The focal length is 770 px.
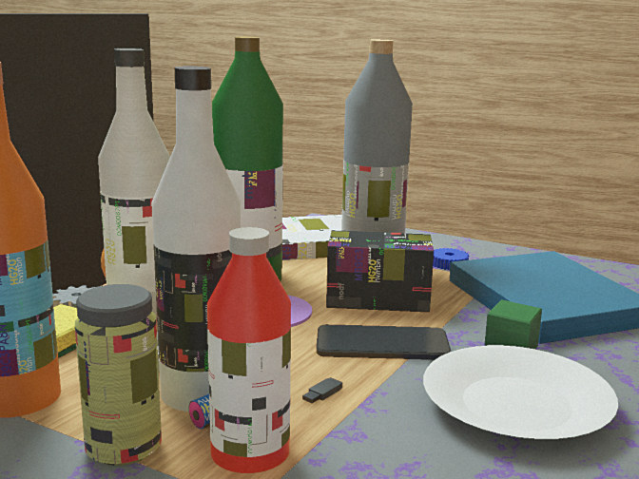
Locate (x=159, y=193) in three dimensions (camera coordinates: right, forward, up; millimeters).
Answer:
(-136, 658, 39)

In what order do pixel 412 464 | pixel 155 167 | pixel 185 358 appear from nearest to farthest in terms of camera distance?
pixel 412 464, pixel 185 358, pixel 155 167

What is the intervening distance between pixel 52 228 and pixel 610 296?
87.6 centimetres

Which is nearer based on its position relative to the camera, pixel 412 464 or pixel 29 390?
pixel 412 464

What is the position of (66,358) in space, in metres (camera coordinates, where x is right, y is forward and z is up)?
(-0.258, 0.796, -0.122)

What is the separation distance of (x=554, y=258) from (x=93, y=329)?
68.0 centimetres

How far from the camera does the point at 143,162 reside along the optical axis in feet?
2.697

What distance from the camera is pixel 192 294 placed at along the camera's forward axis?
663mm

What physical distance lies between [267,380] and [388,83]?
0.502 metres

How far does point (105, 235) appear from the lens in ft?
2.818

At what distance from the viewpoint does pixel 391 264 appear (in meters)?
0.912

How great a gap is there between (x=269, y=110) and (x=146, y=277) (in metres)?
0.247

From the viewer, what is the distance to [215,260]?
66.0 centimetres

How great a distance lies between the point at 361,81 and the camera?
97.7 cm

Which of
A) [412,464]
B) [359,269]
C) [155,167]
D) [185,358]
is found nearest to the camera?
[412,464]

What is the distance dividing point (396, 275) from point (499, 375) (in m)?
0.200

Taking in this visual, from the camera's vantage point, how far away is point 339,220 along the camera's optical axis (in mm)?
1213

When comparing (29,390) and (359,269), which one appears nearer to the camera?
(29,390)

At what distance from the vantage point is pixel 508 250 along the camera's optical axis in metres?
1.167

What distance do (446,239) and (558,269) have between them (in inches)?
9.55

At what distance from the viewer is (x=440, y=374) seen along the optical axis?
2.429ft

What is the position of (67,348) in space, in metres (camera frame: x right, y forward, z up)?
(-0.260, 0.805, -0.112)
